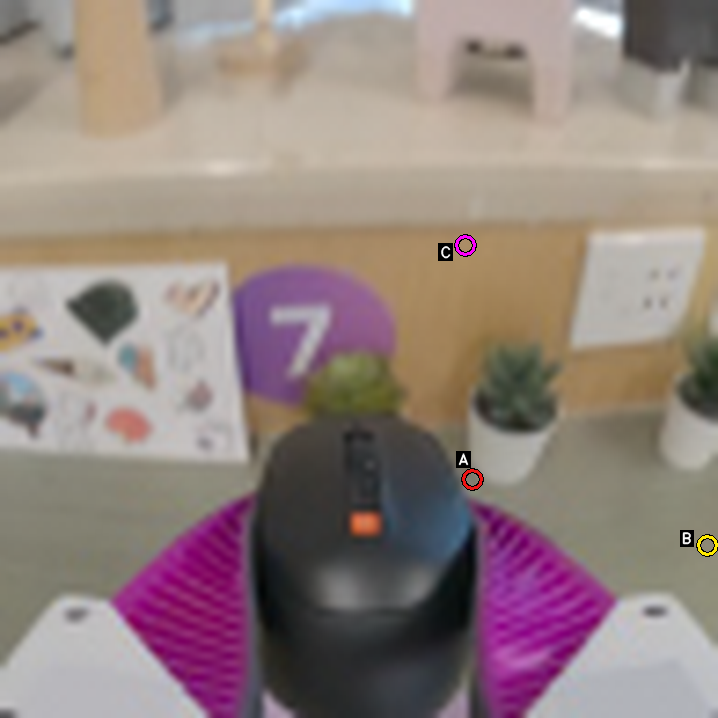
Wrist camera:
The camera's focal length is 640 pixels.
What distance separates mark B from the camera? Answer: 384 mm
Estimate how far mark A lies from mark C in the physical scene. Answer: 167 mm
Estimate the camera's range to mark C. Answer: 377 mm
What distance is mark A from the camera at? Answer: 441 mm
